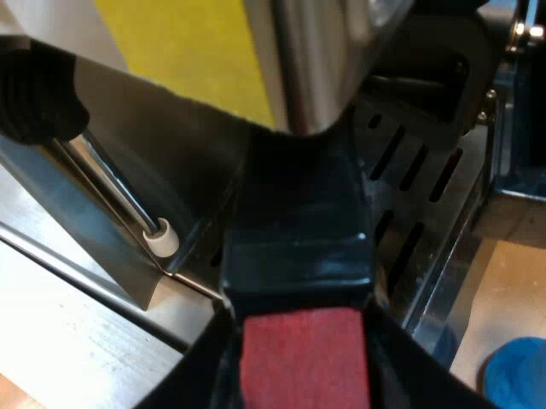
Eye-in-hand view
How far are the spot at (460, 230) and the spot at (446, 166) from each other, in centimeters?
3.8 cm
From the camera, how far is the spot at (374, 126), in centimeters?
28.9 cm
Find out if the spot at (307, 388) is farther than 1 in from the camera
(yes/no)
yes
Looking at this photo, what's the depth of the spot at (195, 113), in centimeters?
23.2 cm
